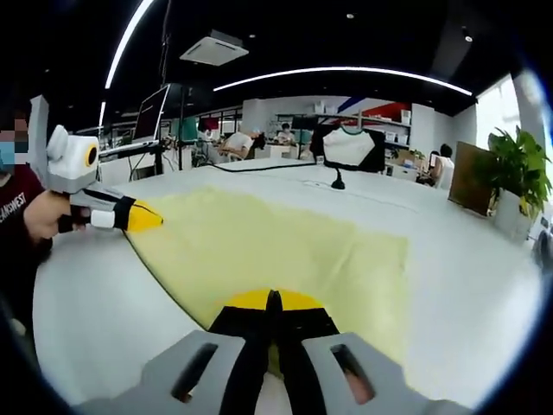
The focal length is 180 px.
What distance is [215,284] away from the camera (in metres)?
0.13

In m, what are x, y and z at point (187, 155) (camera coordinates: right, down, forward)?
(-1.068, -0.631, 2.003)

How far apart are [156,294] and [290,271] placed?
114 mm

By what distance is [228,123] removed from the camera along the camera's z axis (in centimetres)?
647.3

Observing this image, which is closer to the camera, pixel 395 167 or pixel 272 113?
pixel 395 167

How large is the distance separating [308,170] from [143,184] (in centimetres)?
58.4

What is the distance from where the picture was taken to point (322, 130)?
3.535ft

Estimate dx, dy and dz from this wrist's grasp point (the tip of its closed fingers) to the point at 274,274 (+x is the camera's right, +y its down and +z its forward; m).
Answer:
(-0.012, 0.001, 0.017)

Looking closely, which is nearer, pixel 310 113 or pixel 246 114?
pixel 310 113

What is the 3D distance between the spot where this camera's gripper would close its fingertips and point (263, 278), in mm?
24

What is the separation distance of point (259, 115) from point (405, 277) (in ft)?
22.44

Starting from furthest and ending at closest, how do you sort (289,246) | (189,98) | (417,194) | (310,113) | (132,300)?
(310,113)
(189,98)
(417,194)
(289,246)
(132,300)

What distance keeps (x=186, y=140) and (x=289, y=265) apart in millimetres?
1935

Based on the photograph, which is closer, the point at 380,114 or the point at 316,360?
the point at 316,360

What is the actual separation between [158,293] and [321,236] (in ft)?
0.59

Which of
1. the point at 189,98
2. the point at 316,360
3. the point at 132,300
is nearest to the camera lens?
the point at 316,360

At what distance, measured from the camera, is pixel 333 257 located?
0.553 ft

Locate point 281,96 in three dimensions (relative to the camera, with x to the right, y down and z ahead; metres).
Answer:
(0.222, -3.749, 5.404)

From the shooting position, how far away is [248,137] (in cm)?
243.4

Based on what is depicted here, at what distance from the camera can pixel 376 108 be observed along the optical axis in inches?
158.57

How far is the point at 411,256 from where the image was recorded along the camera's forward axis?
168mm

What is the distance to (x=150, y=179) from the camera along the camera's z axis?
0.48 m

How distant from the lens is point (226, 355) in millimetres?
45

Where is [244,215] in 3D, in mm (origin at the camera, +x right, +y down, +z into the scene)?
(-42, 13, 250)

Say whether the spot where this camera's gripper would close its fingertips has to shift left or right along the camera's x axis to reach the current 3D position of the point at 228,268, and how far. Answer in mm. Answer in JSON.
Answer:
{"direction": "left", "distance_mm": 51}

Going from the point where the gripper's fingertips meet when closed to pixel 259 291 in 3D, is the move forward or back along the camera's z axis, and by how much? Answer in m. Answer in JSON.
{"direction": "back", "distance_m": 0.025}

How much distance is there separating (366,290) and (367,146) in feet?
3.39
